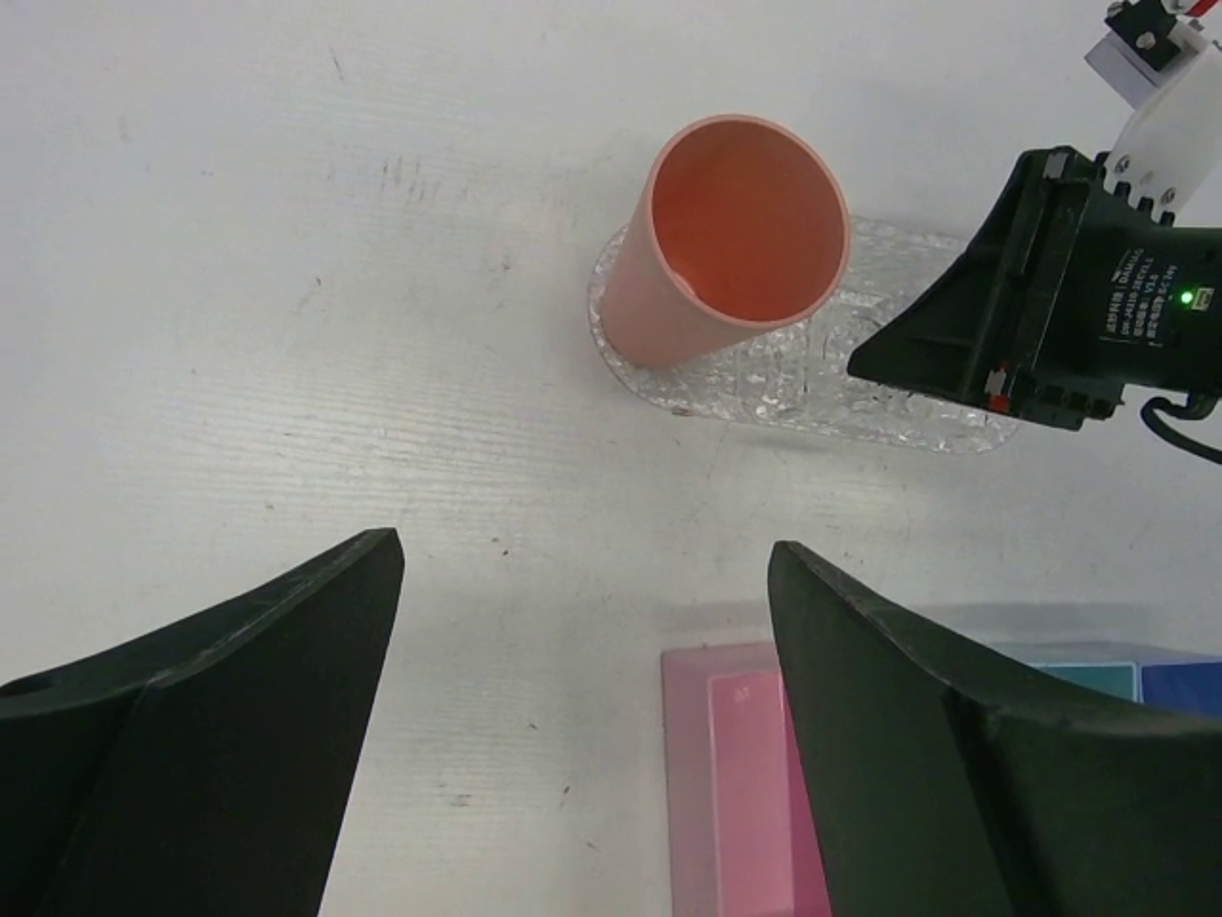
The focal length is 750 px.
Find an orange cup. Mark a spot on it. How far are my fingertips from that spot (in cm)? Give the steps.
Where the fingertips would meet: pixel (581, 553), depth ≈ 14.9 cm
Orange cup: pixel (736, 243), depth ≈ 36.9 cm
Forward = object depth − fingertip depth = 36.9 − 14.9 = 22.0 cm
Right of the fingertips ≈ 6.9 cm
Down from the fingertips ≈ -12.7 cm
Distance = √(forward² + right² + down²) = √(22.0² + 6.9² + (-12.7)²) = 26.3 cm
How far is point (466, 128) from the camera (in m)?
0.403
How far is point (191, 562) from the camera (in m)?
0.354
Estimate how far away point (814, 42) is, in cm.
46.2
